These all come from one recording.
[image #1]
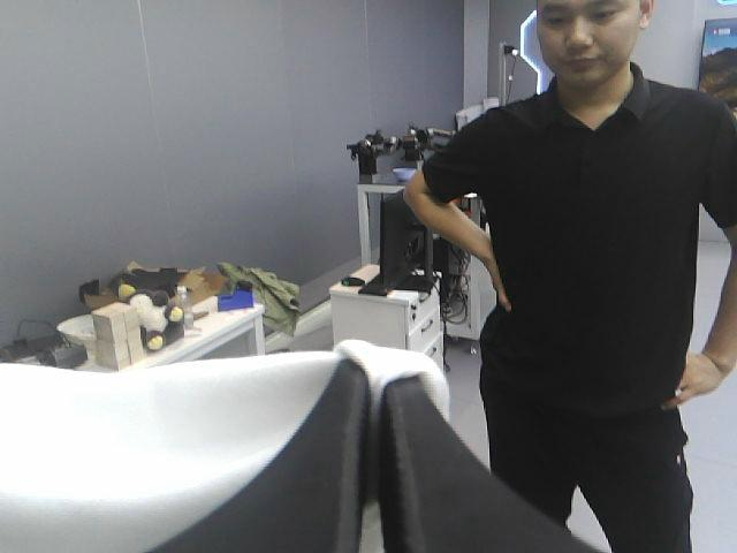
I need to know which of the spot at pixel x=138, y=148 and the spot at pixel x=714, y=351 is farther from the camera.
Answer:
The spot at pixel x=138, y=148 is farther.
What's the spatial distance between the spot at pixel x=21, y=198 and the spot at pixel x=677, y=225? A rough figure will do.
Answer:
approx 219 centimetres
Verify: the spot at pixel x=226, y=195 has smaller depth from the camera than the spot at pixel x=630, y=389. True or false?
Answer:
False.
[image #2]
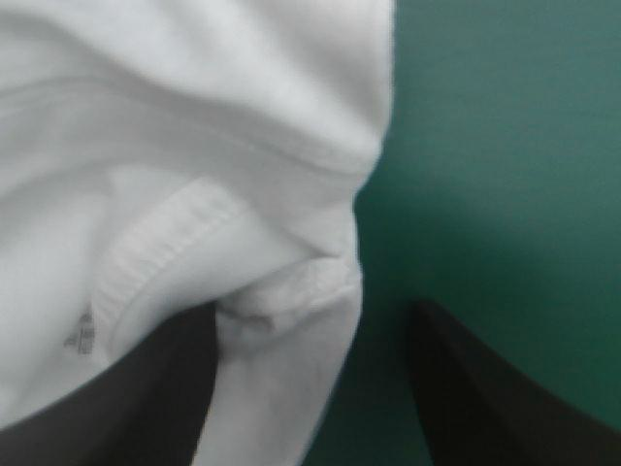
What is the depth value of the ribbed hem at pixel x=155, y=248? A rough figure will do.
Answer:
That's 11 centimetres.
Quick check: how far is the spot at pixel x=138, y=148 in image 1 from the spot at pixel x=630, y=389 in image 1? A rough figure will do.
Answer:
About 226 centimetres apart.
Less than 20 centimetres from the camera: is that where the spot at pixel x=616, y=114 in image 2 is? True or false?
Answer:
True.
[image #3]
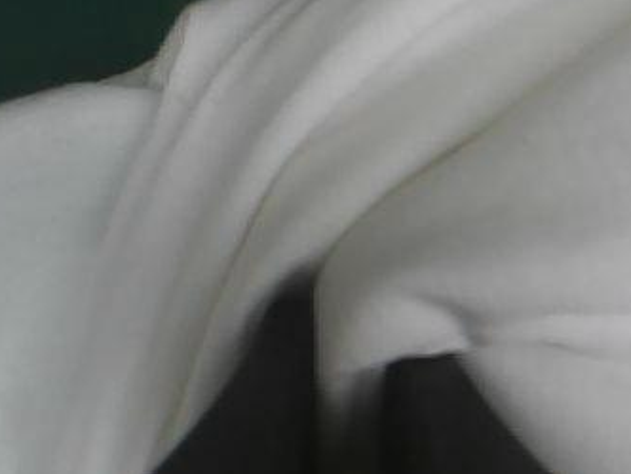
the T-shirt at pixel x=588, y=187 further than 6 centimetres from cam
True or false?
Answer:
True.
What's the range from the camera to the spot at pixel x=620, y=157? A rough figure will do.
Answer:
I'd estimate 10 centimetres.
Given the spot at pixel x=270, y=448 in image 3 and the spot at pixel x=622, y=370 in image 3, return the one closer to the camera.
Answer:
The spot at pixel x=270, y=448 in image 3 is the nearer one.
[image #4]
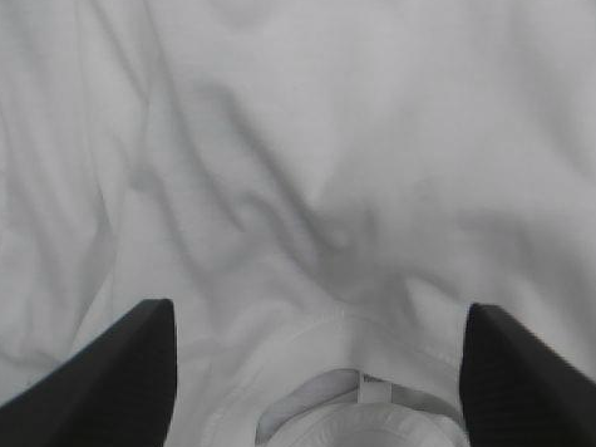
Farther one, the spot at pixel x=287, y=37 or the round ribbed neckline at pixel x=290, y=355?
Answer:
The round ribbed neckline at pixel x=290, y=355 is the farther one.
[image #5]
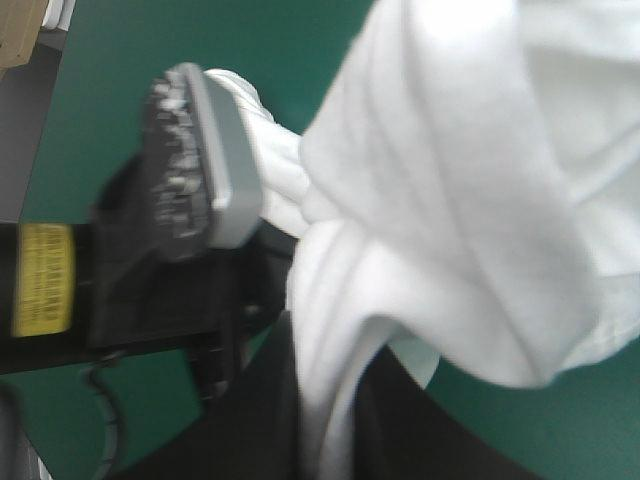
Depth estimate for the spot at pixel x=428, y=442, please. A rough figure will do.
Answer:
It's roughly 7 centimetres from the lens.
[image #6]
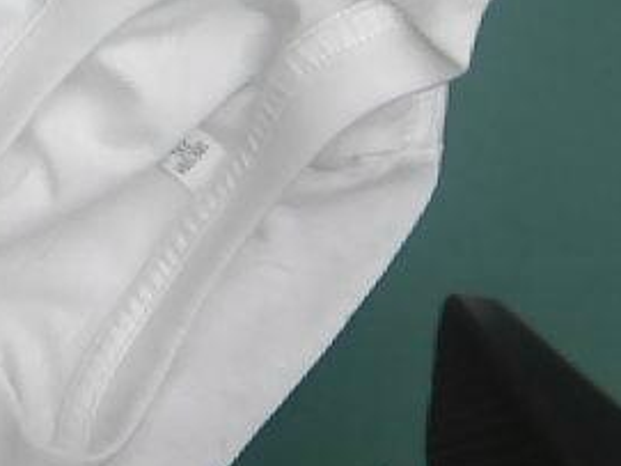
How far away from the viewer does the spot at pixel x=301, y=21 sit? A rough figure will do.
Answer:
I'd estimate 30 centimetres.
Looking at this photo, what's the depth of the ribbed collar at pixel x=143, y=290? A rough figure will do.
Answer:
30 centimetres or so.
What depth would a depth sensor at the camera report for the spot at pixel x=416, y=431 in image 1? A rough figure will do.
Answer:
9 centimetres from the camera.
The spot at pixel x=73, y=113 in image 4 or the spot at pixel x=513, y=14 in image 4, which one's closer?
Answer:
the spot at pixel x=513, y=14 in image 4
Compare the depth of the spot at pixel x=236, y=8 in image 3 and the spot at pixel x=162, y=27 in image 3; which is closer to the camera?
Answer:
It's the spot at pixel x=236, y=8 in image 3.
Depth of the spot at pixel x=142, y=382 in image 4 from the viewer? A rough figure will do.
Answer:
Maybe 10 centimetres.
